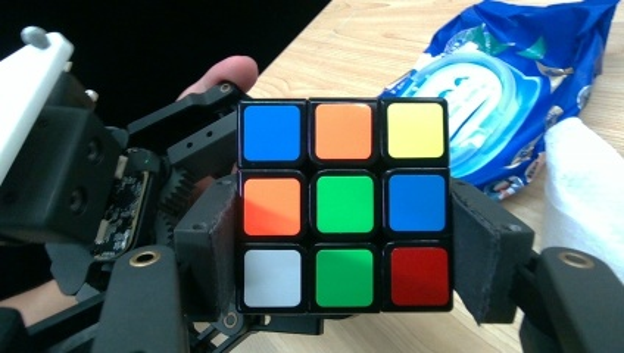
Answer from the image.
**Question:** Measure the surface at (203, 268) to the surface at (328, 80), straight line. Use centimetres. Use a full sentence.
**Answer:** Measured in 3D, the distance from the surface at (203, 268) to the surface at (328, 80) is 33.4 centimetres.

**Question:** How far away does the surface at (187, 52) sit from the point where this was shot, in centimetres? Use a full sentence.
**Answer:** Looking through the camera, the surface at (187, 52) is about 82.5 centimetres away.

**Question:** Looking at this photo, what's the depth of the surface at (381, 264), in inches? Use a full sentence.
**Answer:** The z-distance from the camera to the surface at (381, 264) is 3.4 inches.

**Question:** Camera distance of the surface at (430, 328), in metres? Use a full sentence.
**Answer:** The camera sees the surface at (430, 328) at a depth of 0.178 metres.

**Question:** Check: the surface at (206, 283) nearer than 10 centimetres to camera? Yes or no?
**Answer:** yes

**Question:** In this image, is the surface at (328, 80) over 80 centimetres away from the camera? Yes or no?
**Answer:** no

